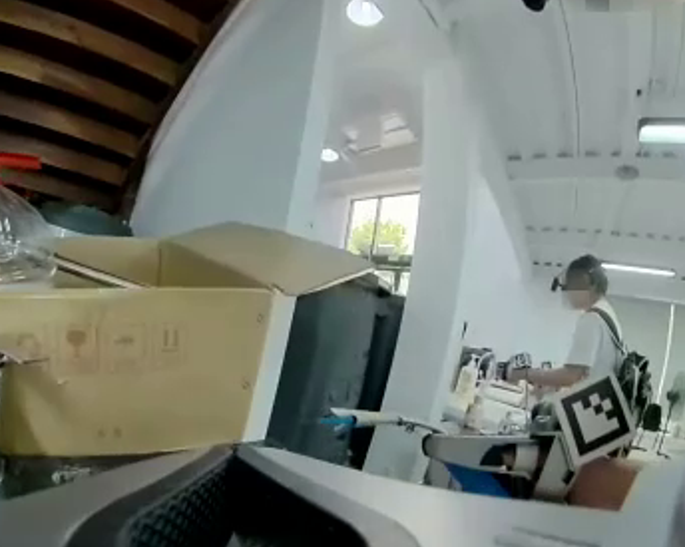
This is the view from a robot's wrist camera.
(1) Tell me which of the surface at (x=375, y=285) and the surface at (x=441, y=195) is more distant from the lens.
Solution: the surface at (x=441, y=195)
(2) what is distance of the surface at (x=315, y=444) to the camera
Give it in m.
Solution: 1.02 meters
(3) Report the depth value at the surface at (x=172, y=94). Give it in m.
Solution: 1.34 meters
